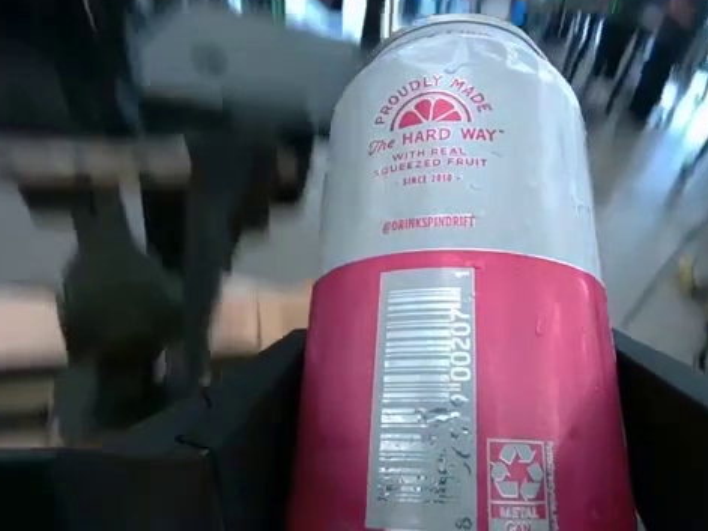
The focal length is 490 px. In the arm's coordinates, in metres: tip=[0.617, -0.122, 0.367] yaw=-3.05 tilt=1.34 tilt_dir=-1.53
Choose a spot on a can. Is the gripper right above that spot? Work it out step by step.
Can: at (460, 420)
Going straight down, the gripper lands at: (458, 345)
Offset right in the picture: about -0.007 m
Offset up in the picture: about -0.034 m
Picture right, in the arm's axes = (cos(yaw), sin(yaw)) = (cos(-3.05), sin(-3.05)) = (-0.996, -0.091)
Picture up, in the arm's axes = (-sin(yaw), cos(yaw)) = (0.091, -0.996)
Move = offset right * picture right + offset up * picture up = -0.007 * (-0.996, -0.091) + (-0.034) * (0.091, -0.996) = (0.004, 0.035) m
Goal = tip + move = (0.617, -0.122) + (0.004, 0.035) = (0.621, -0.087) m
Distance to move = sqrt(0.004^2 + 0.035^2) = 0.035 m
Lined up (within 0.02 m)? 0.035 >= 0.02, so no
